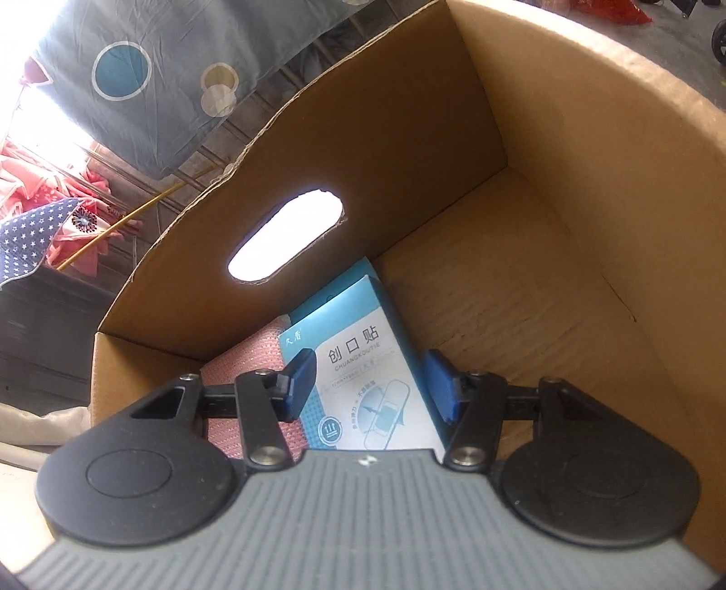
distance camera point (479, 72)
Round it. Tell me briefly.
The camera is separated from point (479, 72) by 5 in.
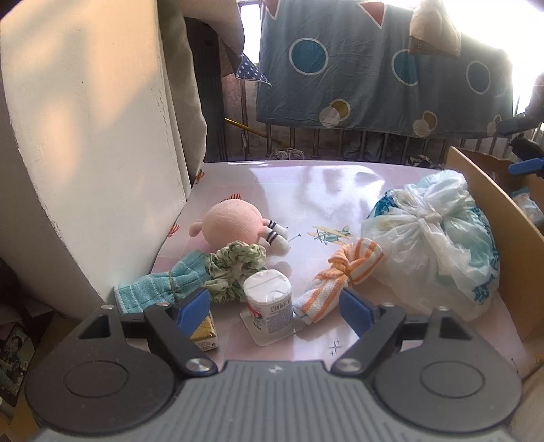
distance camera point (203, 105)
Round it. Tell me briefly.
The camera is separated from point (203, 105) by 26 in.
